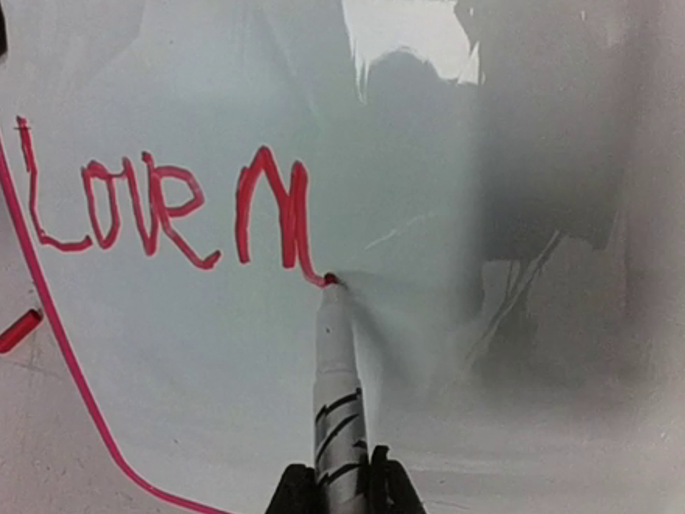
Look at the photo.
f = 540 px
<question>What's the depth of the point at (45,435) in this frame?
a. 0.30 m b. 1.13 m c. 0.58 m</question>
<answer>a</answer>
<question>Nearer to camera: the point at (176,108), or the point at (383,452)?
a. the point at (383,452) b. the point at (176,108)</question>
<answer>a</answer>
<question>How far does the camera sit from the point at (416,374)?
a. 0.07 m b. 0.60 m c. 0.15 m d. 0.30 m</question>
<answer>c</answer>
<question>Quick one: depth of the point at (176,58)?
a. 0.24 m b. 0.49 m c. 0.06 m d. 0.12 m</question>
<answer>d</answer>
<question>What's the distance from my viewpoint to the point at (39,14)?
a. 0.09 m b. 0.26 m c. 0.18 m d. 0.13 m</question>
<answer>d</answer>
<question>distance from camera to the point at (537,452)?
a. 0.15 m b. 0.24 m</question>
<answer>a</answer>
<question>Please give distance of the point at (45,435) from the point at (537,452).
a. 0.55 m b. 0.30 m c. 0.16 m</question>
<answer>b</answer>
